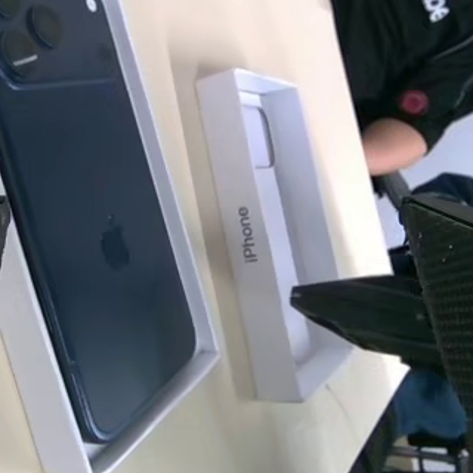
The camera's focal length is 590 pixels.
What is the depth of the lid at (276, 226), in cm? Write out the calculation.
Real span ~ 18.1 cm
Opposite edges: (246, 71), (309, 396)
Span in the image = sqrt((309 - 246)**2 + (396 - 71)**2) = 331 px
Distance = focal length * real span / span in the image = 590 * 18.1 / 331 = 32.3 cm
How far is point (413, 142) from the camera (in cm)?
97.4
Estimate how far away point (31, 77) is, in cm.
18.8
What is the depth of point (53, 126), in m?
0.192
